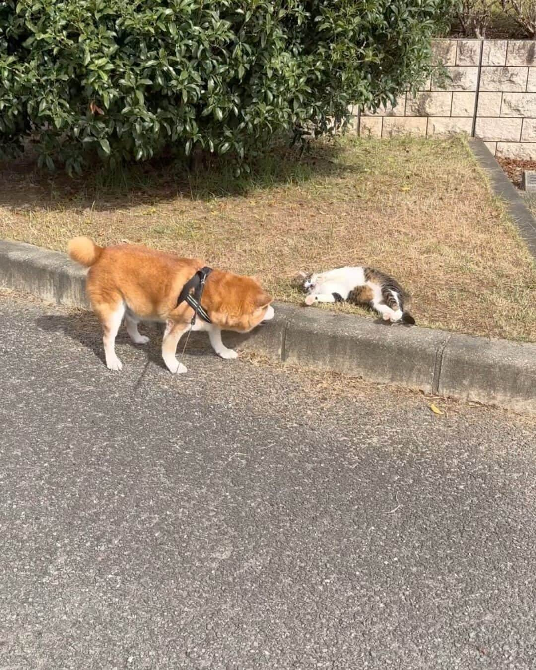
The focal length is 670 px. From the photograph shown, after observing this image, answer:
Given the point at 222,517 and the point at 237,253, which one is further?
the point at 237,253

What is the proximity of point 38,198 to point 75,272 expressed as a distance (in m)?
2.37

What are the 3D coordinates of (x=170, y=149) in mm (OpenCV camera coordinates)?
(-1025, -1948, 7055)

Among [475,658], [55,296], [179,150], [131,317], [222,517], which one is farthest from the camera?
[179,150]

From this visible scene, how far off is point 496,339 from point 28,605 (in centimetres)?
262

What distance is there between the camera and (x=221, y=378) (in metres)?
3.74

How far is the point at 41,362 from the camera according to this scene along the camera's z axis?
391 cm

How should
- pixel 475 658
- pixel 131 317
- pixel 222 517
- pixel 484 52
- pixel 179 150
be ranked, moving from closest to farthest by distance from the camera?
1. pixel 475 658
2. pixel 222 517
3. pixel 131 317
4. pixel 179 150
5. pixel 484 52

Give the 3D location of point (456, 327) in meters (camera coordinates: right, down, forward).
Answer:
(1.07, -0.04, 3.80)

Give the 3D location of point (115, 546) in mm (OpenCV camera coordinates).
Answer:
(-550, 763, 2426)

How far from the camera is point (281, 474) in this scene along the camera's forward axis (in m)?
2.86

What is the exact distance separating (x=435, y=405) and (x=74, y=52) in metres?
3.70

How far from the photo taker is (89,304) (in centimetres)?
463

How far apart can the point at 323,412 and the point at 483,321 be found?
1.18 metres

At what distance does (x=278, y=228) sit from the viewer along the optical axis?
5715mm

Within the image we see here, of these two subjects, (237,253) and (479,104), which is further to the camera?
(479,104)

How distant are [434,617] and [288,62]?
466cm

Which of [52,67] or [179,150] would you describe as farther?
[179,150]

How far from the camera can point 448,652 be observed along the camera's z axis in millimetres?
2021

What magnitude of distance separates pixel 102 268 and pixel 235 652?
91.4 inches

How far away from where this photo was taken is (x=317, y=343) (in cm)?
378

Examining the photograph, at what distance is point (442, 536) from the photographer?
2506mm

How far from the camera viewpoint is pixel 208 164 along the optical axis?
709 centimetres
